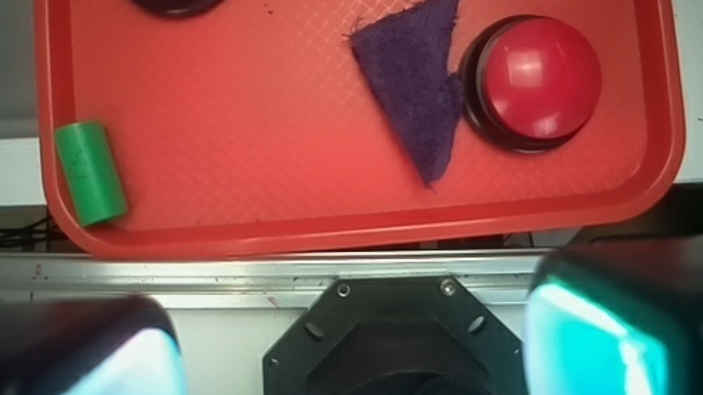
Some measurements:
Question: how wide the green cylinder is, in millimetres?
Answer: Approx. 29mm

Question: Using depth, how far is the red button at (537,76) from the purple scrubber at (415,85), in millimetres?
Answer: Approx. 72mm

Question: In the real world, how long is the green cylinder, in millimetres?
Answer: Approx. 61mm

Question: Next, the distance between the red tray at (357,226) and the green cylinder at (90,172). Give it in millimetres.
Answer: Approx. 164mm

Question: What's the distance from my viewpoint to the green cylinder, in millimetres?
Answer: Approx. 276mm

